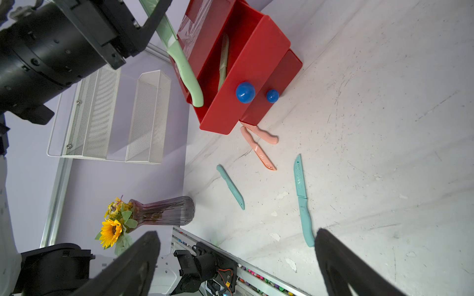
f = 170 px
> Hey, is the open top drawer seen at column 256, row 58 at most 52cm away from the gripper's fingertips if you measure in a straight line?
Yes
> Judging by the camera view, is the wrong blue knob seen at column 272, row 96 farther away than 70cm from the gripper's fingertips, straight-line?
No
